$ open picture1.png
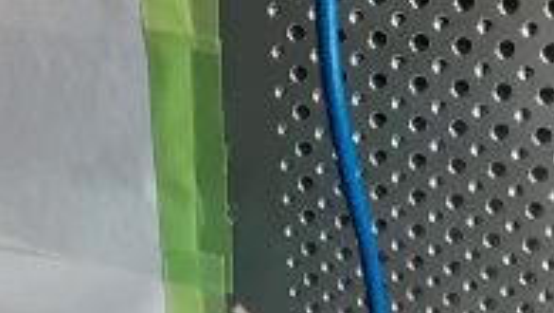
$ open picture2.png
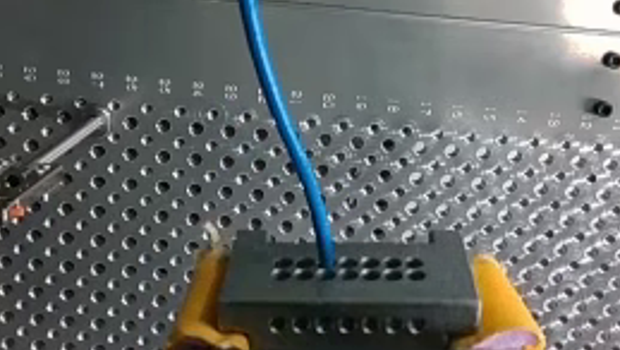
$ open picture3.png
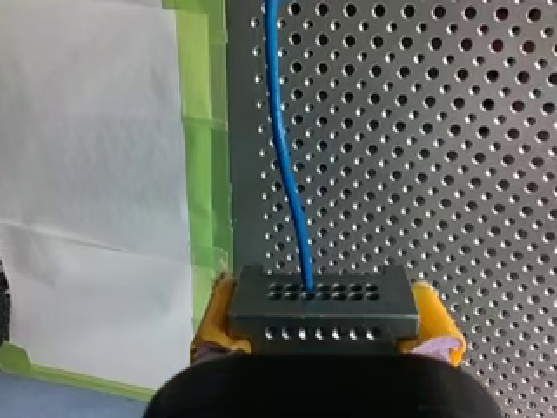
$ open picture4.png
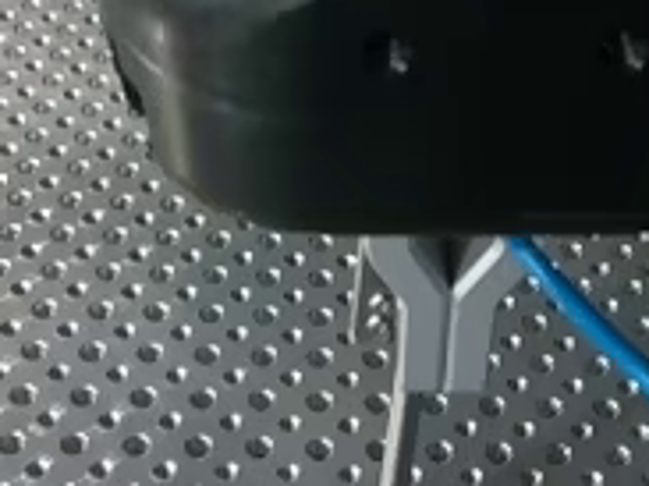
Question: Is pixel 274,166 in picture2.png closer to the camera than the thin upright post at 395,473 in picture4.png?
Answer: no

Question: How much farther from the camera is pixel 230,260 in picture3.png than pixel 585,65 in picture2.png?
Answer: 7.3 centimeters

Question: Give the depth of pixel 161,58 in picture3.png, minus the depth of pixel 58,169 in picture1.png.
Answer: -8.8 centimeters

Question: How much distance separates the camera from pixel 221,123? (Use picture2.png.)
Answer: 44.6 centimeters

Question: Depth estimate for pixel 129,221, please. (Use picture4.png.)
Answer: 43.0 centimeters

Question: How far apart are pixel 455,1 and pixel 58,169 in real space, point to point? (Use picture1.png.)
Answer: 25.5 centimeters

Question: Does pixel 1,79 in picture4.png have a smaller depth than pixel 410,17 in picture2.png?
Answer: no

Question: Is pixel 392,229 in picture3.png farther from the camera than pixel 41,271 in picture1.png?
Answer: no

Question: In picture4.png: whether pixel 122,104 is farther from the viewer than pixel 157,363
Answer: yes

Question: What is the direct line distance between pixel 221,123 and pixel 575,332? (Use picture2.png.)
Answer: 27.6 centimeters

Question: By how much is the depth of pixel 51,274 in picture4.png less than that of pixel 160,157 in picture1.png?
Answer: 6.9 centimeters

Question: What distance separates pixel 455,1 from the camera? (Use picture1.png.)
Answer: 38.6 centimeters

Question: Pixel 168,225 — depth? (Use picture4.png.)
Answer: 42.8 centimeters

